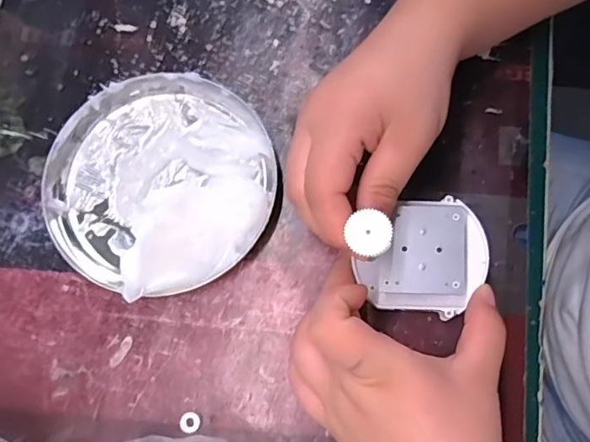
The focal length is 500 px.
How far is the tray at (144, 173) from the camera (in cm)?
28.5
